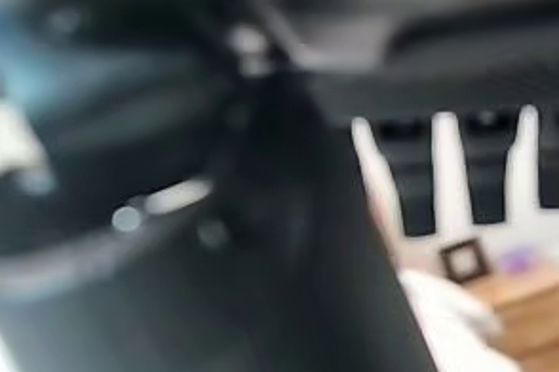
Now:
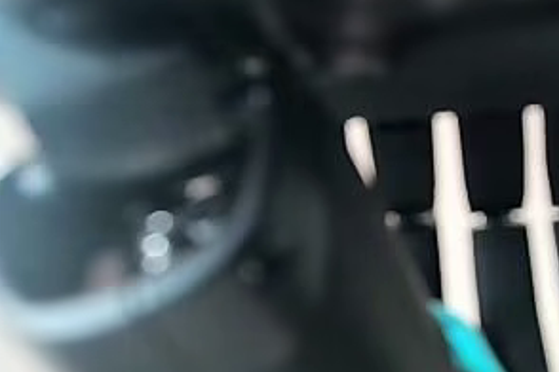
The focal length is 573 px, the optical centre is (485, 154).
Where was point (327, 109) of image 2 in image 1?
on the gripper
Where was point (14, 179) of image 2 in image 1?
on the gripper
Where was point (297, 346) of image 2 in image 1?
on the gripper
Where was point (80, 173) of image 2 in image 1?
moved
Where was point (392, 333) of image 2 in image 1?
on the gripper
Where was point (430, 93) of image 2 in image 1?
on the gripper
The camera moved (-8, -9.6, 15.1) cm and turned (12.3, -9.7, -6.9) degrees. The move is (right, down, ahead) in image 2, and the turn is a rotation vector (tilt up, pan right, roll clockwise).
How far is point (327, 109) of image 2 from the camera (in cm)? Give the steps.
Match in image 1: it moves with the camera, so can't triangulate
Depth by eye ≈ 6.9 cm
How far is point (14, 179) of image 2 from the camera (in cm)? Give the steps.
Match in image 1: it moves with the camera, so can't triangulate
Depth by eye ≈ 6.2 cm
